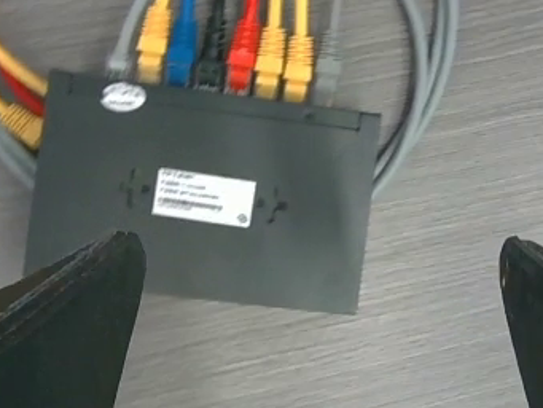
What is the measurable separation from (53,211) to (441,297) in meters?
0.207

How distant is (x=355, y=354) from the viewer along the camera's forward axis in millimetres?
347

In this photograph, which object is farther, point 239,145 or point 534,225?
point 534,225

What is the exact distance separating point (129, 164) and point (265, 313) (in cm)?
10.9

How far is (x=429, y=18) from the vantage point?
0.338 metres

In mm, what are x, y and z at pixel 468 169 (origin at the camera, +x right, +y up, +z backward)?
(111, 19, -342)

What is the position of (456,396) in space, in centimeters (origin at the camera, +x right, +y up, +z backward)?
(10.4, -10.8, -34.9)

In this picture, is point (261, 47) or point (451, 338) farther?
point (451, 338)

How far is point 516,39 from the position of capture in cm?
33.8

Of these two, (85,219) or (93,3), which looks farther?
(93,3)

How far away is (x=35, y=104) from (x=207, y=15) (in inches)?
3.94

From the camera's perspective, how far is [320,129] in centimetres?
30.1

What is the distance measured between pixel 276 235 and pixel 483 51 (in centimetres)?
15.7

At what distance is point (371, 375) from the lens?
13.69 inches

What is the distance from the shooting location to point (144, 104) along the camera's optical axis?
300 millimetres

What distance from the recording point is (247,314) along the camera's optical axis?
1.133ft

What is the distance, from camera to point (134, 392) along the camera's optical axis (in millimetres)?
347

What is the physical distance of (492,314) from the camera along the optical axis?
34.6 cm

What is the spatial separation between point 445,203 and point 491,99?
0.064 m

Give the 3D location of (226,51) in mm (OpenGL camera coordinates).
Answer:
(-23, 81, -334)

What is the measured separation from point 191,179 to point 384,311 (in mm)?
131
